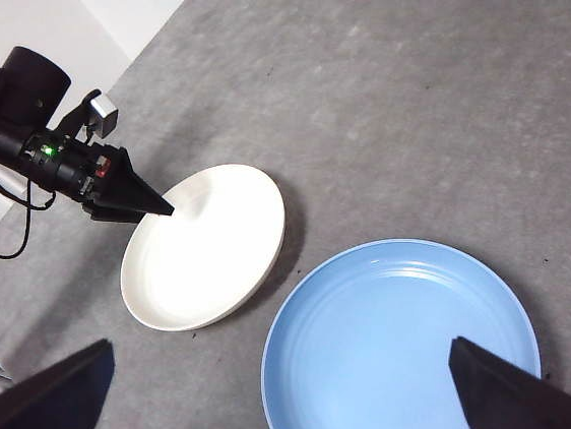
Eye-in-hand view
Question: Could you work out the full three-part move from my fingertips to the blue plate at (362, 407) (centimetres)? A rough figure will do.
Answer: right 6 centimetres, then down 16 centimetres, then forward 17 centimetres

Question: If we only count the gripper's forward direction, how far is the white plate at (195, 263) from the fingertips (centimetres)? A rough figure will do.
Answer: 35 centimetres

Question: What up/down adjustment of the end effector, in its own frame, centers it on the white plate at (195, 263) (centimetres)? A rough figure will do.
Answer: down 13 centimetres

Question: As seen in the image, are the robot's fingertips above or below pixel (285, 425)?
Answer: above

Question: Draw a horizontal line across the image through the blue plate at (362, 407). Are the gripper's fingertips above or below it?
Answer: above

